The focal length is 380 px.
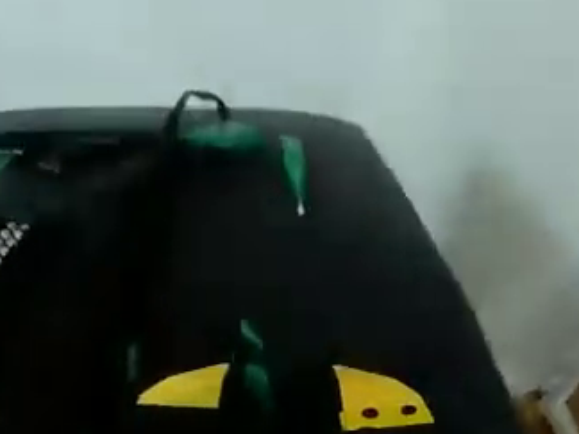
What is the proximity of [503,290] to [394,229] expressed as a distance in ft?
1.837

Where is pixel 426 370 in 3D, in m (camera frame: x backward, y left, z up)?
(-0.149, -0.060, -0.068)

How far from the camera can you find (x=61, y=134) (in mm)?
287

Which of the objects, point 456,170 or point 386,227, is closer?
point 386,227

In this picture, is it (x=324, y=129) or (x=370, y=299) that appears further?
(x=324, y=129)

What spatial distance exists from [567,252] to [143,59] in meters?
0.826

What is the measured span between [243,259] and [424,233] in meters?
0.128

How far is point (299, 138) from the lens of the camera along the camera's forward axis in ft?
1.239

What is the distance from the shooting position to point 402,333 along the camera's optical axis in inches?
6.62

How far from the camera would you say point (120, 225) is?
0.606 ft

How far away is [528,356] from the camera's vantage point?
794 mm

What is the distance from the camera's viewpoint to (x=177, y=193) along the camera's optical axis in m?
0.247

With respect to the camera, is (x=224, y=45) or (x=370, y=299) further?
(x=224, y=45)

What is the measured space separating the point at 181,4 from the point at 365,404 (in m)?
0.473

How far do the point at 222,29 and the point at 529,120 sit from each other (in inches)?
18.35

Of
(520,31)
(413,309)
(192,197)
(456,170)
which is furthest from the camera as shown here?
(456,170)

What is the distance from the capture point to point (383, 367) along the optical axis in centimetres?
15.0

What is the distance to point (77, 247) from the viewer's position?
0.164 m

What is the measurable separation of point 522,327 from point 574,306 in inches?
6.12

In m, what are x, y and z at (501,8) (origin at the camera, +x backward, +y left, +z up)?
(-0.399, -0.292, 0.281)

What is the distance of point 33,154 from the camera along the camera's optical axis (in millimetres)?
249

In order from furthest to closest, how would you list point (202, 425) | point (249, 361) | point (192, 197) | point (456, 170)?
point (456, 170) → point (192, 197) → point (249, 361) → point (202, 425)

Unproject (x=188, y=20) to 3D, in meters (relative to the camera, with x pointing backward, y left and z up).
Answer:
(-0.417, 0.127, 0.246)
